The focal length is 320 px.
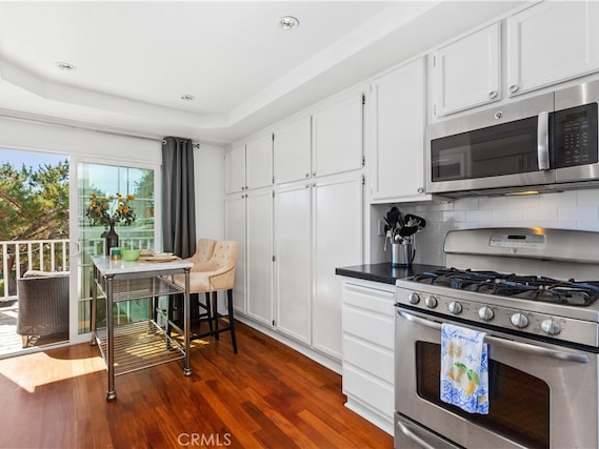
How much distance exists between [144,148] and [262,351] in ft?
8.95

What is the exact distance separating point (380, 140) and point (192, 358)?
8.32ft

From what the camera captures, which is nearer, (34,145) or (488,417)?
(488,417)

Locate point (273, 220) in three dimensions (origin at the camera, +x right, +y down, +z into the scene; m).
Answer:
(-0.29, -0.05, 3.47)

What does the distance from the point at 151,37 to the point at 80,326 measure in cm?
304

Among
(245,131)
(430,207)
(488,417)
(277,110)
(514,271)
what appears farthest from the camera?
(245,131)

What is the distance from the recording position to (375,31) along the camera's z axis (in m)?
1.99

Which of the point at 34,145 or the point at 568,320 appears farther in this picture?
the point at 34,145

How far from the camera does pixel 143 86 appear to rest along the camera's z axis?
9.49 ft

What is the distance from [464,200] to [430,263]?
1.71 ft

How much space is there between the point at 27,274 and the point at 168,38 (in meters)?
3.16

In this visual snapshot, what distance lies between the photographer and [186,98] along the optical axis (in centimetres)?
317

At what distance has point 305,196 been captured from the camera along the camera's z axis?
3.02 m

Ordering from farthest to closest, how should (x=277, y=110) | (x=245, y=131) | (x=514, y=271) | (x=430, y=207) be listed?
(x=245, y=131) → (x=277, y=110) → (x=430, y=207) → (x=514, y=271)

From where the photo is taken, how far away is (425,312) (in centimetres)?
168

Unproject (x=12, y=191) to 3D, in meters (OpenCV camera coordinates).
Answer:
(-4.07, -0.46, 4.48)

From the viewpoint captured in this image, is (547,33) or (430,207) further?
(430,207)

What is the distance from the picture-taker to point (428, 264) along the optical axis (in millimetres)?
2440

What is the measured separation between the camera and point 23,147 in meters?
3.14

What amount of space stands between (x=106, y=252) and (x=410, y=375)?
10.1ft

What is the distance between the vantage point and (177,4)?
1.82 meters

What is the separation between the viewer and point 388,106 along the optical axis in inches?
90.5

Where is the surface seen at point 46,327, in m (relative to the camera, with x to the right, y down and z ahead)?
(-2.69, 1.10, 3.38)
